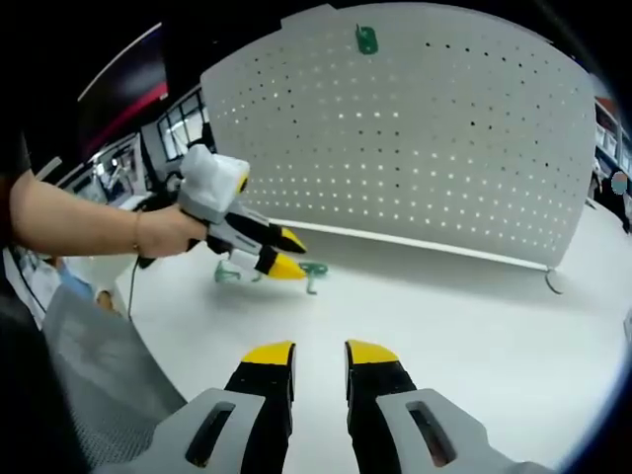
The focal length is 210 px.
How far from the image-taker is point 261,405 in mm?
50

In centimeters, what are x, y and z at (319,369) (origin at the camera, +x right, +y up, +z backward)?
(-0.1, -13.0, -19.0)

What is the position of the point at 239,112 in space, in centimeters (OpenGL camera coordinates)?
(-14.8, 24.5, -31.0)

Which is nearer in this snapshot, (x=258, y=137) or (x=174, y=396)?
(x=174, y=396)

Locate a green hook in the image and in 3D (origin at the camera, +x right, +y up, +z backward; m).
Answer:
[314, 273], at (-0.008, -0.042, -0.309)

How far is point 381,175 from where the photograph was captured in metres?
0.282

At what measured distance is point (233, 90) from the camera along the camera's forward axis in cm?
28.2

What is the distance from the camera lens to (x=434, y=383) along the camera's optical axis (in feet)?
0.497

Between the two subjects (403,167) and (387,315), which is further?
(403,167)

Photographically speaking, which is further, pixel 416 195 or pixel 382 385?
pixel 416 195

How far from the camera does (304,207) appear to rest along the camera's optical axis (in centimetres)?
38.6

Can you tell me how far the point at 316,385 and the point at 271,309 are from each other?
0.121m

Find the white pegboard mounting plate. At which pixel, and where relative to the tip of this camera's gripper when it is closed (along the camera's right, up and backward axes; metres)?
(415, 148), offset (0.114, 0.182, -0.108)

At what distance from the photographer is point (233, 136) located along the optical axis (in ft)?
1.150

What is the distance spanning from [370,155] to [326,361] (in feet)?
0.881

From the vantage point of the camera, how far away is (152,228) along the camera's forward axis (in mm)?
182

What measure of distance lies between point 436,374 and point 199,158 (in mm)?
325

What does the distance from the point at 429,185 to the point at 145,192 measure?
906mm

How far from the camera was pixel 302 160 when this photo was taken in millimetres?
324
